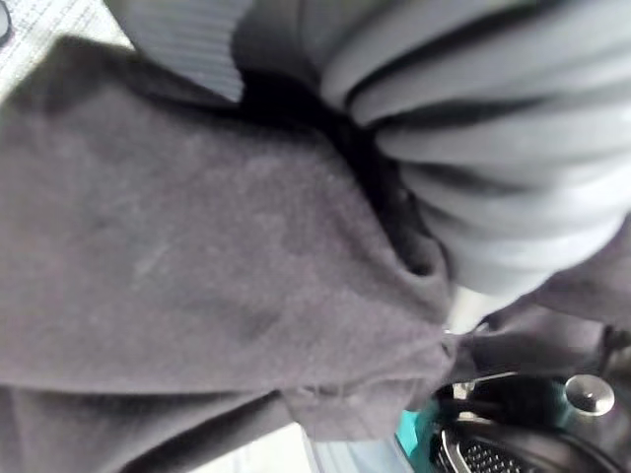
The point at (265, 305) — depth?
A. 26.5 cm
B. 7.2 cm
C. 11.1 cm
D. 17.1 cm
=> B
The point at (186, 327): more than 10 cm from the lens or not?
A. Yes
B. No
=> B
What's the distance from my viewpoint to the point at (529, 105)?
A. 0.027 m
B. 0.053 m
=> B
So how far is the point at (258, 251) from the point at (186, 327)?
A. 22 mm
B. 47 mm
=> A
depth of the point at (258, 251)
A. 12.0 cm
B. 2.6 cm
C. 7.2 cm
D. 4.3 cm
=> C
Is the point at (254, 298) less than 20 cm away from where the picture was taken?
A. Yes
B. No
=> A
